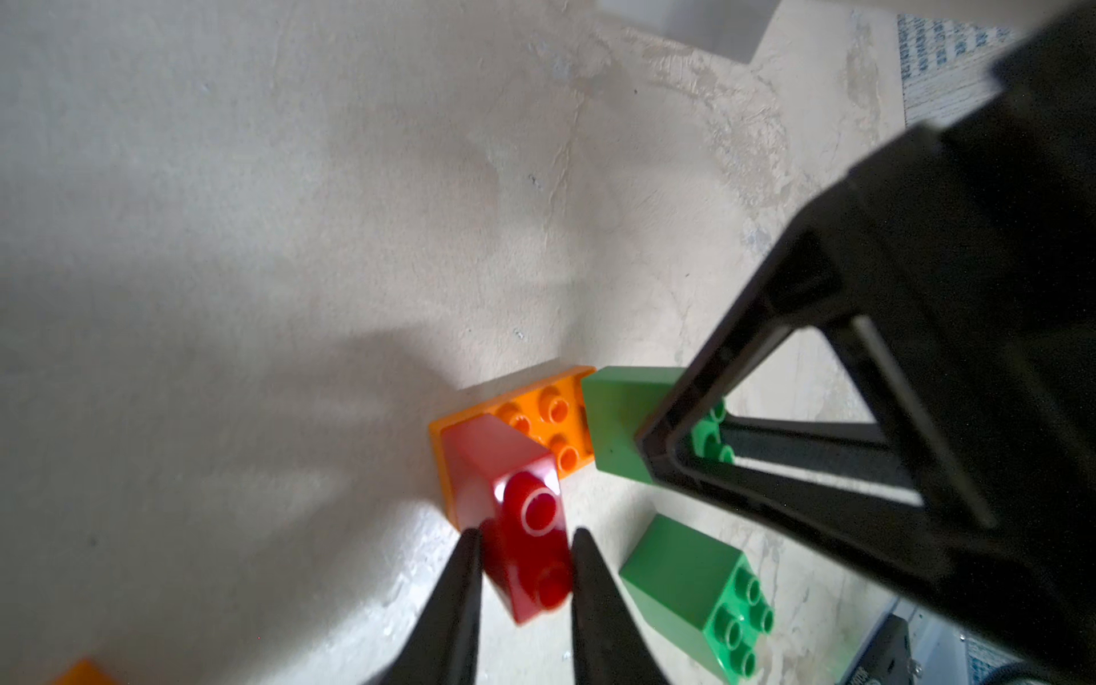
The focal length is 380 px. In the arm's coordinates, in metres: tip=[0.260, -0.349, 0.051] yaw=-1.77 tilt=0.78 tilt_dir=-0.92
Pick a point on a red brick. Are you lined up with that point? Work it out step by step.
Red brick: at (504, 474)
Spot straight below the gripper: (530, 549)
Error right in the image ≈ -0.012 m
Error up in the image ≈ 0.021 m
Image right, in the arm's axes = (cos(yaw), sin(yaw)) = (cos(-1.77), sin(-1.77)) = (-0.198, -0.980)
Image up, in the arm's axes = (-sin(yaw), cos(yaw)) = (0.980, -0.198)
Move = error right · image right + error up · image up = -0.012 · (-0.198, -0.980) + 0.021 · (0.980, -0.198) = (0.023, 0.008) m
New position = tip + move = (0.260, -0.349) + (0.023, 0.008) = (0.283, -0.341) m
Distance to move = √(0.023² + 0.008²) = 0.024 m
Lined up (within 0.02 m)? 0.024 ≥ 0.02, so no
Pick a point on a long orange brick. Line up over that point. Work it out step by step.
Long orange brick: at (549, 409)
Spot straight below the gripper: (530, 549)
Error right in the image ≈ 0.022 m
Error up in the image ≈ 0.030 m
Image right, in the arm's axes = (cos(yaw), sin(yaw)) = (cos(-1.77), sin(-1.77)) = (-0.198, -0.980)
Image up, in the arm's axes = (-sin(yaw), cos(yaw)) = (0.980, -0.198)
Move = error right · image right + error up · image up = 0.022 · (-0.198, -0.980) + 0.030 · (0.980, -0.198) = (0.025, -0.028) m
New position = tip + move = (0.260, -0.349) + (0.025, -0.028) = (0.285, -0.377) m
Distance to move = √(0.025² + (-0.028)²) = 0.038 m
Lined up already (within 0.02 m)? 0.038 ≥ 0.02, so no
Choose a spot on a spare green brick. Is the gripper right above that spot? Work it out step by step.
Spare green brick: at (688, 581)
Spot straight below the gripper: (530, 549)
Error right in the image ≈ 0.071 m
Error up in the image ≈ -0.029 m
Image right, in the arm's axes = (cos(yaw), sin(yaw)) = (cos(-1.77), sin(-1.77)) = (-0.198, -0.980)
Image up, in the arm's axes = (-sin(yaw), cos(yaw)) = (0.980, -0.198)
Move = error right · image right + error up · image up = 0.071 · (-0.198, -0.980) + (-0.029) · (0.980, -0.198) = (-0.042, -0.064) m
New position = tip + move = (0.260, -0.349) + (-0.042, -0.064) = (0.218, -0.413) m
Distance to move = √((-0.042)² + (-0.064)²) = 0.077 m
Lined up (within 0.02 m)? 0.077 ≥ 0.02, so no
